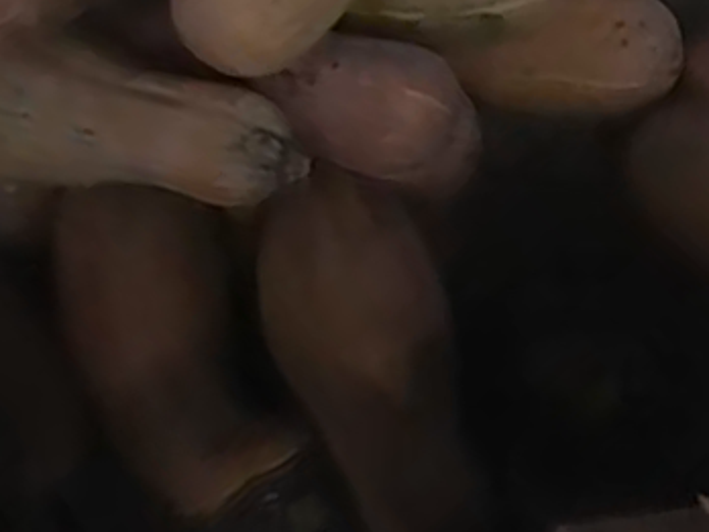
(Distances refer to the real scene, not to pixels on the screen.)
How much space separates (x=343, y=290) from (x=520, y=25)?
26.1 cm

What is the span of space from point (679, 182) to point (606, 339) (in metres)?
0.136

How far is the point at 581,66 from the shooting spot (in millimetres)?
930

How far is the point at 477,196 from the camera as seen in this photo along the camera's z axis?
976 mm

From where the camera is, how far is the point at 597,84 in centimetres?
94.1

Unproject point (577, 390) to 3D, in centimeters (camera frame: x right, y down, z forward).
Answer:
(17.5, 9.7, 88.9)

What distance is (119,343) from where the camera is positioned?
885 mm

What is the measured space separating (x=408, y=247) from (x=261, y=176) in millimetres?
117

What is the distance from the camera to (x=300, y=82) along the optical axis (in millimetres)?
821

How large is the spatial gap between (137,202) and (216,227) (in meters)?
0.063

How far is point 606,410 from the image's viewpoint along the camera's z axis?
35.19 inches

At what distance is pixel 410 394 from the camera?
85.2cm

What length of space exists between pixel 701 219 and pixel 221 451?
15.97 inches

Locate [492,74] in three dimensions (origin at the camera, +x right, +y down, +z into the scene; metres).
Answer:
(0.114, -0.159, 0.934)

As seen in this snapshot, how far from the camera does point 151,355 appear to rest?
878mm

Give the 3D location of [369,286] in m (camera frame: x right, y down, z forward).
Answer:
(0.012, 0.014, 0.812)

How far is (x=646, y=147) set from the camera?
90.9 cm

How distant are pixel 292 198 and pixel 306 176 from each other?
0.019 meters
